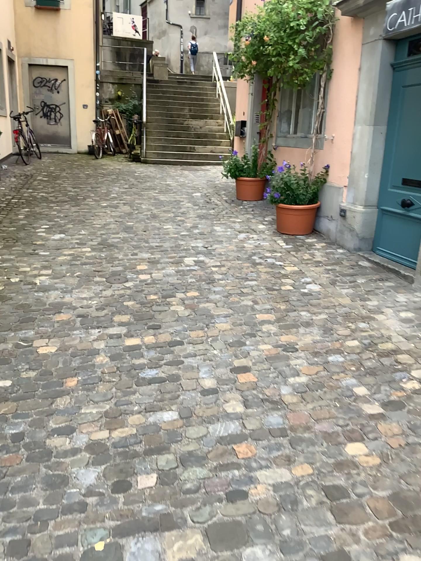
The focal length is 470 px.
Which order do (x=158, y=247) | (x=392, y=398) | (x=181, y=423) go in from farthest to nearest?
(x=158, y=247), (x=392, y=398), (x=181, y=423)

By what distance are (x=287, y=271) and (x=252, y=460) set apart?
2478mm

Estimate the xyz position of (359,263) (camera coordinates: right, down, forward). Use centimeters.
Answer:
(147, -11, 458)

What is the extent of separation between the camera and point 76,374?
2.64 metres

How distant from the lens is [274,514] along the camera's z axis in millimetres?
1748

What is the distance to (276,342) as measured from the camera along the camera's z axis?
3.05 meters

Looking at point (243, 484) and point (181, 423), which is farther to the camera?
point (181, 423)

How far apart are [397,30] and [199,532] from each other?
3171 millimetres

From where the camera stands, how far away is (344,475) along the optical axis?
1.94 meters

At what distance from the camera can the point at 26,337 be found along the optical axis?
304 centimetres

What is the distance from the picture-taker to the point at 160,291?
3787 mm

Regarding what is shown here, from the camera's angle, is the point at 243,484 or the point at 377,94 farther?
the point at 377,94

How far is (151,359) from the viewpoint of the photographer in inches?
111

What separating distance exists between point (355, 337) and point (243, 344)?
0.76m

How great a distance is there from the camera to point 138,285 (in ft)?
12.8

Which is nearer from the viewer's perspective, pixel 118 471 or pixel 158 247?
pixel 118 471

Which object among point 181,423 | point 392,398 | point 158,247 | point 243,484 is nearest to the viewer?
point 243,484

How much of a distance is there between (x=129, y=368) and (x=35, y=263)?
2.04 meters

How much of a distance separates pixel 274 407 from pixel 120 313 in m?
1.45

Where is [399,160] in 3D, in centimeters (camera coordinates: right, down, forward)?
(179, -108, 442)

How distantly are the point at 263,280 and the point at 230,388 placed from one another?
1671 mm

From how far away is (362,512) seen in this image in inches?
68.7

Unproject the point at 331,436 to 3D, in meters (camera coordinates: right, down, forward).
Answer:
(0.57, 0.75, 2.18)
